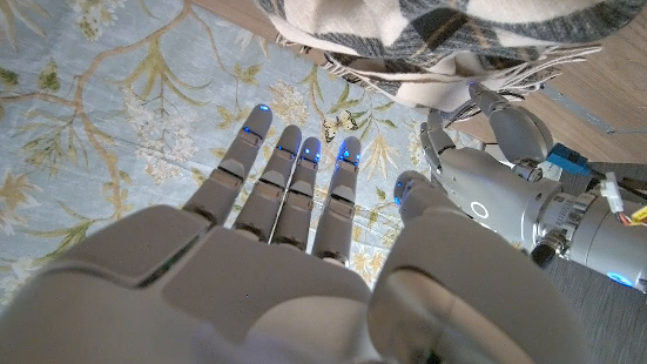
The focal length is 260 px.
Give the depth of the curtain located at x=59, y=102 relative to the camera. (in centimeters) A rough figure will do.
38
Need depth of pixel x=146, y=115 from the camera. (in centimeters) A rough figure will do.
43
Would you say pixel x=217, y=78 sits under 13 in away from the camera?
No.
